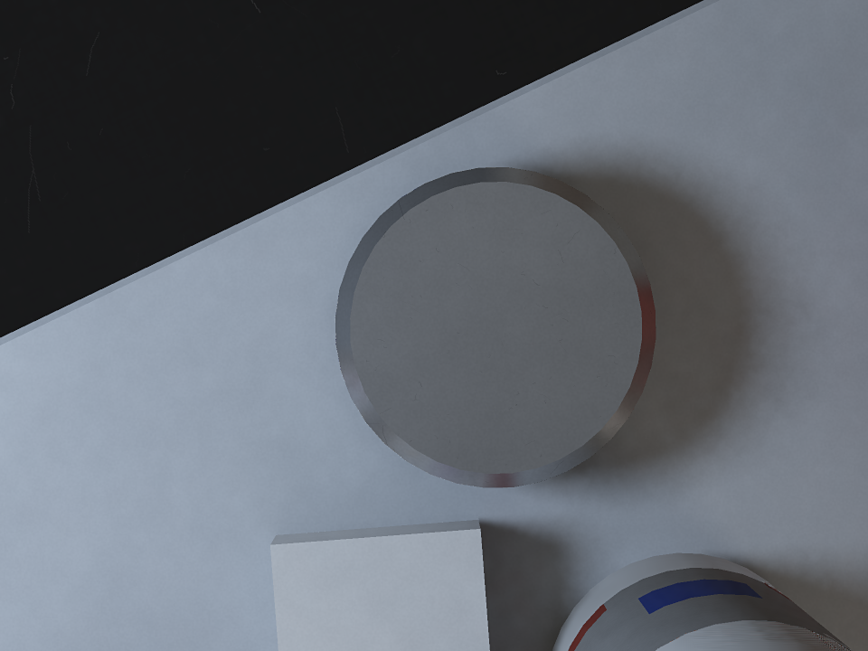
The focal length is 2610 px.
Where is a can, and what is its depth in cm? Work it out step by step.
Position in the image: (495, 327)
Edge pixels: (335, 327), (655, 327)
Apparent size = 655 − 335 = 320 px
Physical size ≈ 8.4 cm
Distance from the camera = focal length × physical size / apparent size = 2610 × 8.4 / 320 = 68.5 cm
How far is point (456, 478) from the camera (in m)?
0.688
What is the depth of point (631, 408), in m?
0.689
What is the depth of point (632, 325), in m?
0.685
